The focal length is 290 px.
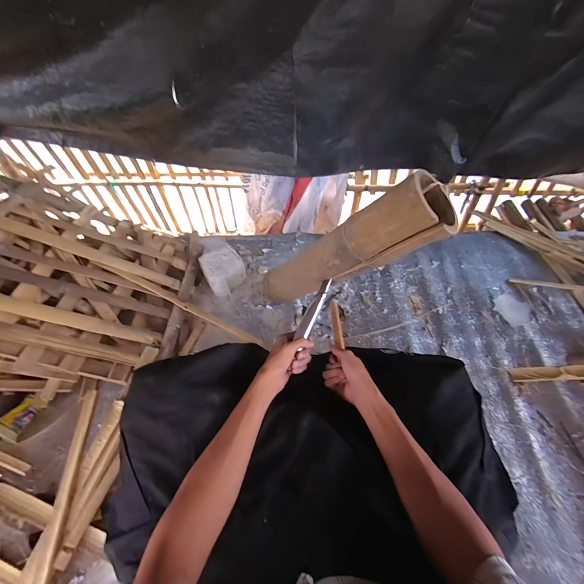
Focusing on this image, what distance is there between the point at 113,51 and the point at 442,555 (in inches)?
61.82

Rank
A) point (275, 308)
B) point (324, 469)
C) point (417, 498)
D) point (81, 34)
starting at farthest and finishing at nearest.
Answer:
point (81, 34), point (275, 308), point (324, 469), point (417, 498)

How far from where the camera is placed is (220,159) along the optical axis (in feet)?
4.391

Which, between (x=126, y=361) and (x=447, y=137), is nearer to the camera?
(x=126, y=361)

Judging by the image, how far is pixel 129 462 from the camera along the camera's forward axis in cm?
43.8

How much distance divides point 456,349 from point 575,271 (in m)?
0.486

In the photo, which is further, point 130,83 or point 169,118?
point 169,118

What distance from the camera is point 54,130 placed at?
1.357 metres

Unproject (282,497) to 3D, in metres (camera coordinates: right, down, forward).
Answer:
(-0.014, 0.319, 0.443)

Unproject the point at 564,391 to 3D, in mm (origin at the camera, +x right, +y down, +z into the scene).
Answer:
(633, 231, 664)

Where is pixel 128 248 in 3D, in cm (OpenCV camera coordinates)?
(-48.8, -12.9, 85.1)

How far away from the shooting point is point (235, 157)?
1280 mm

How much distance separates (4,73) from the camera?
1.160 m

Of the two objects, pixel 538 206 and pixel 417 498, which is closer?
pixel 417 498

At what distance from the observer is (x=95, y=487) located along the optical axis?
54.7 cm

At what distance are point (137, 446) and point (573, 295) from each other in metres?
1.153

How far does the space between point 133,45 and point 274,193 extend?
739mm

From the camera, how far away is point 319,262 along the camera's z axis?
2.006ft

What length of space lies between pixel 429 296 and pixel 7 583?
107.2 centimetres

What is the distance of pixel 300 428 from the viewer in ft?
1.666

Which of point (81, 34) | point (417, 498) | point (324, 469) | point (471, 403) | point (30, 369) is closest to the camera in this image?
point (417, 498)

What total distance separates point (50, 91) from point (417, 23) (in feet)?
4.731

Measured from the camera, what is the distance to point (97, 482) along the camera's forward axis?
1.813ft
